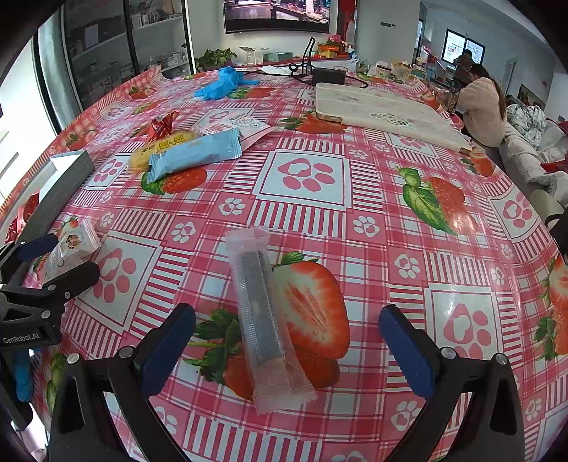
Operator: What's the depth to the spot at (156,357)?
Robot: 6.2cm.
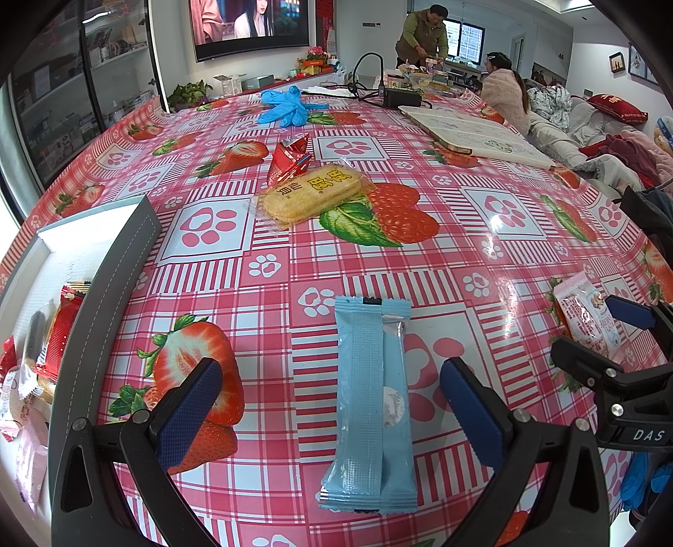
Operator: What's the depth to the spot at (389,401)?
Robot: 9.1cm.
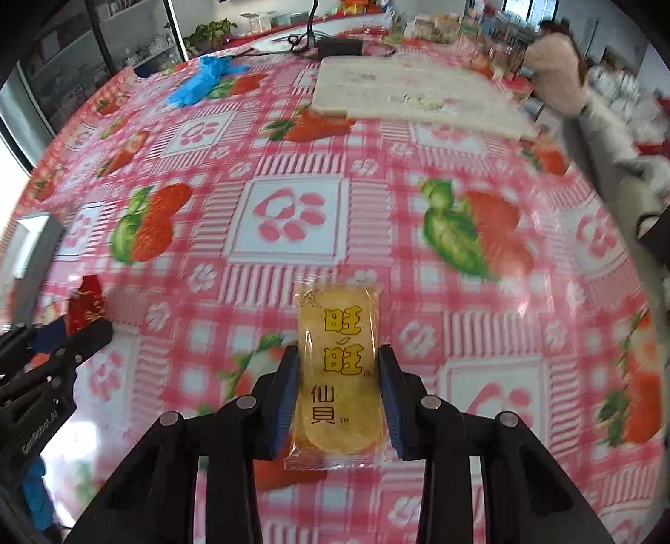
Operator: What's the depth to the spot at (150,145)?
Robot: 22.8cm.
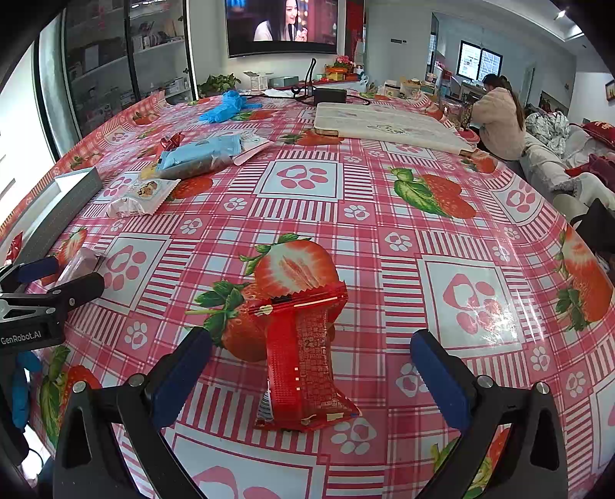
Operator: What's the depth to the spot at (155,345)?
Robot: 10.6cm.
